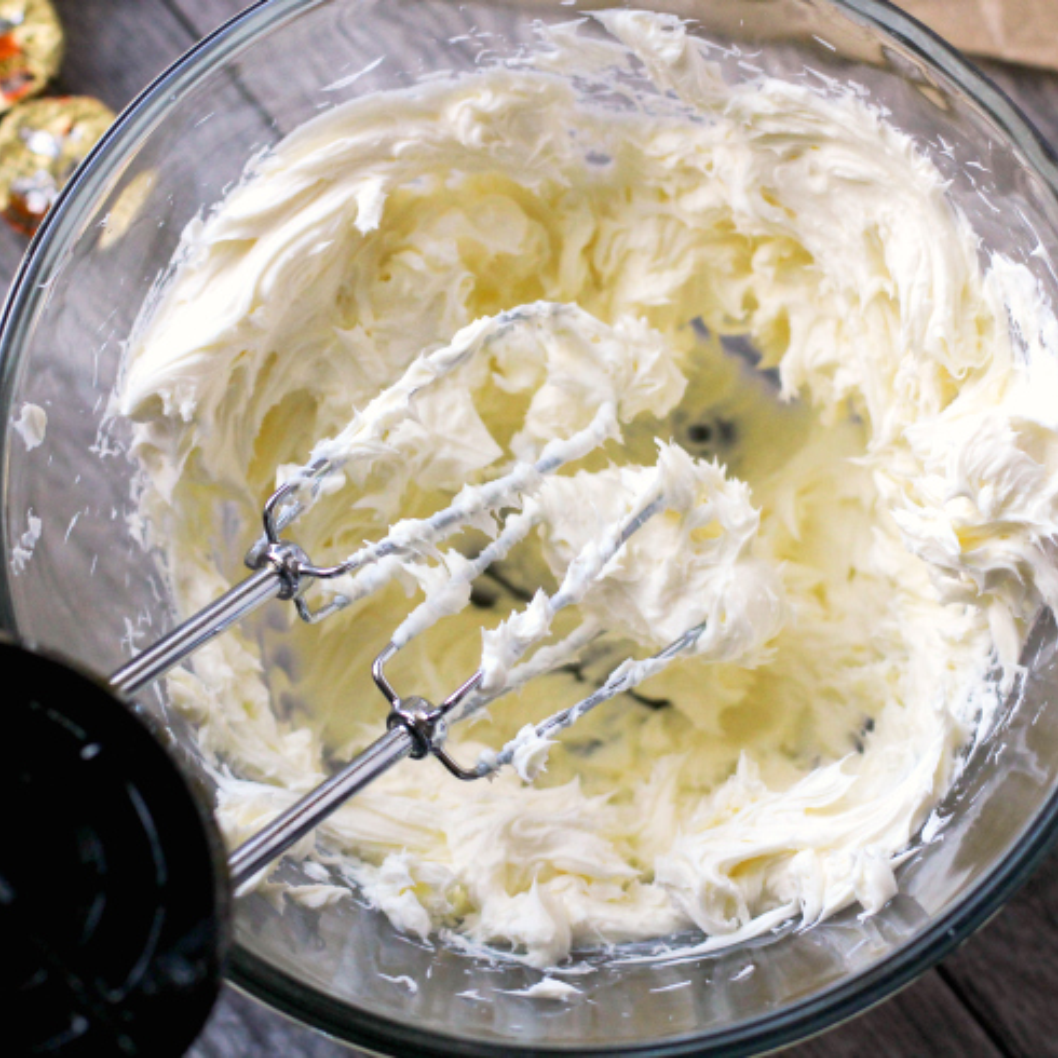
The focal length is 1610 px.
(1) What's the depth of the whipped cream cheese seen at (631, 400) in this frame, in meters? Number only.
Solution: 0.305
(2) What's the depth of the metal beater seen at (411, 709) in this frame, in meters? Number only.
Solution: 0.260
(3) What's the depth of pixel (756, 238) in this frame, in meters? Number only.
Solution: 0.309
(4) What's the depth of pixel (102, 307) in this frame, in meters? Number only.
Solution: 0.283
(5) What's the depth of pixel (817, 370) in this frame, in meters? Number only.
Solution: 0.311
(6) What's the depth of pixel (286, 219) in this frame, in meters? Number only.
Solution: 0.293
